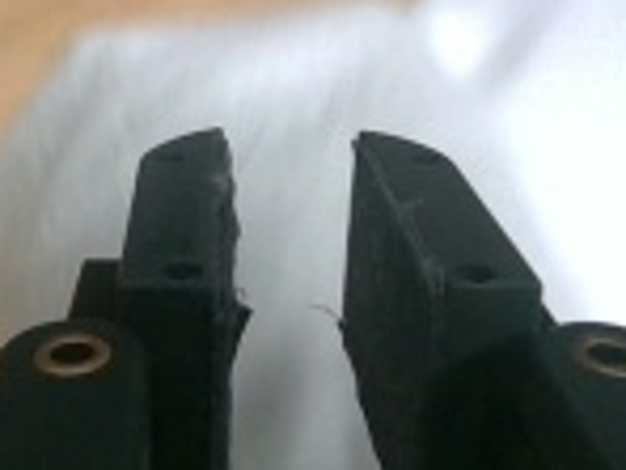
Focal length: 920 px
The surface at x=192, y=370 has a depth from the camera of 79 mm.
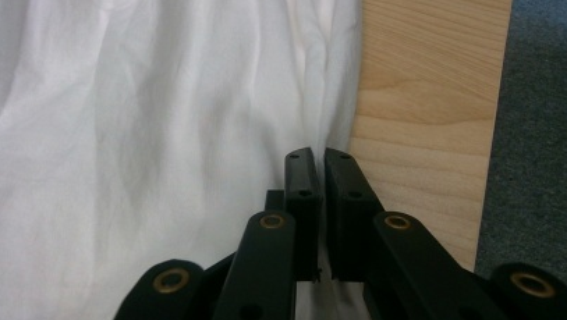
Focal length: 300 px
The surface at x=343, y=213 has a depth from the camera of 74 mm.
